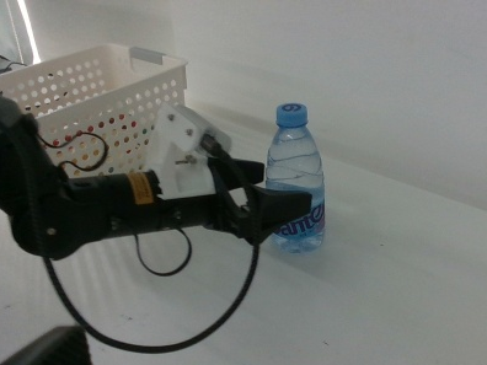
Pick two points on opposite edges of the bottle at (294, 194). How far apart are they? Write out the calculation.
Real span ≈ 16.7 cm
Endpoints: (294, 103), (294, 252)
Apparent span = 252 - 103 = 149 px
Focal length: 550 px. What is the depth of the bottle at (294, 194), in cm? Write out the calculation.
Distance from the camera = focal length · real span / apparent span = 550 · 16.7 / 149 = 61.6 cm
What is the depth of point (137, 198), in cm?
46.7
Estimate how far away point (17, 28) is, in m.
1.300
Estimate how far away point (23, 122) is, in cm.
39.8
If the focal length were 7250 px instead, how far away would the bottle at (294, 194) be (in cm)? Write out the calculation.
Distance from the camera = focal length · real span / apparent span = 7250 · 16.7 / 149 = 812.6 cm
